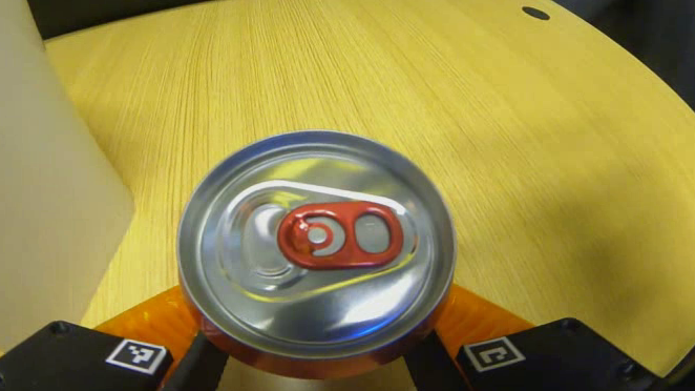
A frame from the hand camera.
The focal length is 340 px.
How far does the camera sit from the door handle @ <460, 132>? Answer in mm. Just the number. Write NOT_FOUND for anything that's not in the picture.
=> NOT_FOUND
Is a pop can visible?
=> Yes
